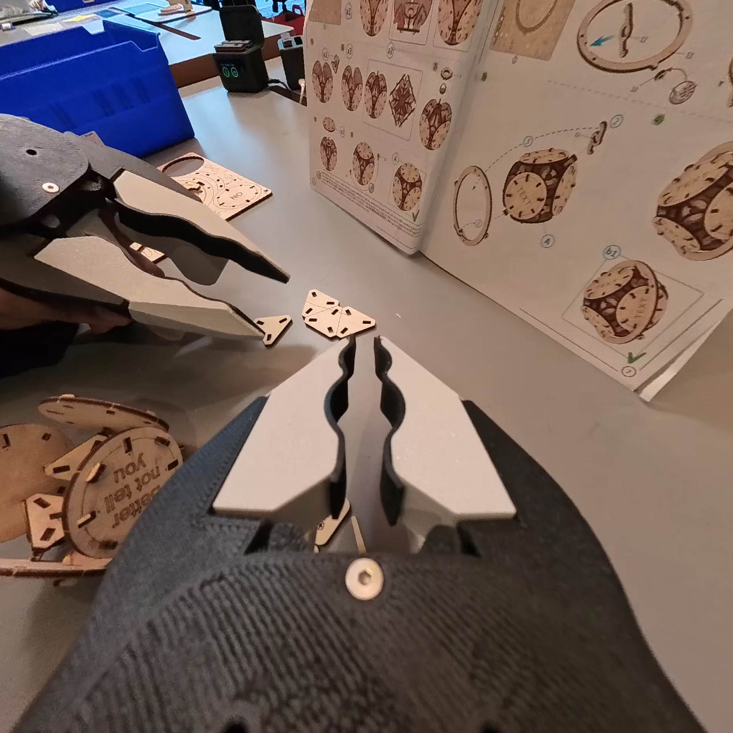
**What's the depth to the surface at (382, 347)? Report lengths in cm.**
12.2cm

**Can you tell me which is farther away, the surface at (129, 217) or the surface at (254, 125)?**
the surface at (254, 125)

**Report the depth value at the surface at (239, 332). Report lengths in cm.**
17.5cm

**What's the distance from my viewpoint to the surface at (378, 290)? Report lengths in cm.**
24.3cm

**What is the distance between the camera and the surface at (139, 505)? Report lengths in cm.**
13.7cm

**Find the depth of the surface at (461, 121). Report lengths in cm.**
19.8cm

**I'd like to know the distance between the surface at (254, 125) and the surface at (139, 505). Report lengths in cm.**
52.4cm

